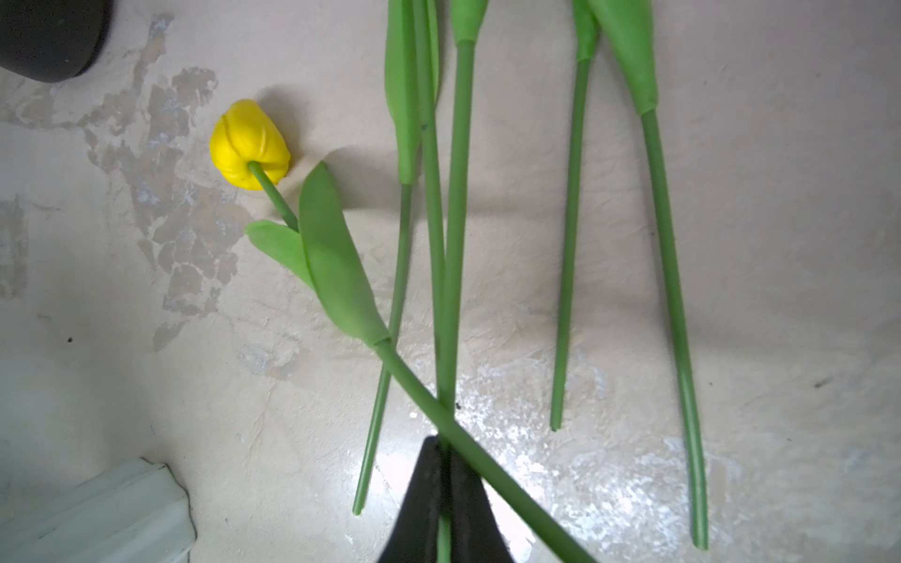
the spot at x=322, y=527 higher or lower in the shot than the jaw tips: lower
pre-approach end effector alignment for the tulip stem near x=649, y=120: right: 84 millimetres, up: 83 millimetres
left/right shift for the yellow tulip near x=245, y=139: left: 96 millimetres
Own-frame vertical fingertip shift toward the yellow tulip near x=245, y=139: up
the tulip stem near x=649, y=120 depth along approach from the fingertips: 78 millimetres
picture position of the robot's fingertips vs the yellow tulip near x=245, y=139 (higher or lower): lower
